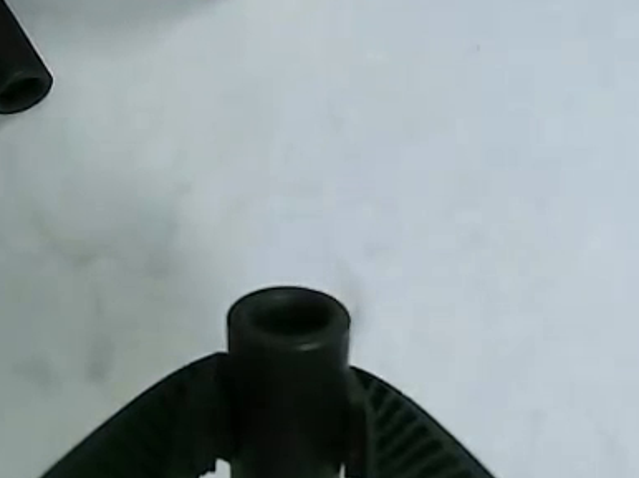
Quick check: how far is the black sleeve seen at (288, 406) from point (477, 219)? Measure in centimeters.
around 9.8 centimetres
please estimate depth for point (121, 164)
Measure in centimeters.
around 20.2 centimetres
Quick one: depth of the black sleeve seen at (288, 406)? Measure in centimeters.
around 12.1 centimetres
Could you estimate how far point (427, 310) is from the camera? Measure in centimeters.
around 19.5 centimetres
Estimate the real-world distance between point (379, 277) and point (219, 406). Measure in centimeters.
around 8.1 centimetres
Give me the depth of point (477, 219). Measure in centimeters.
around 20.1 centimetres
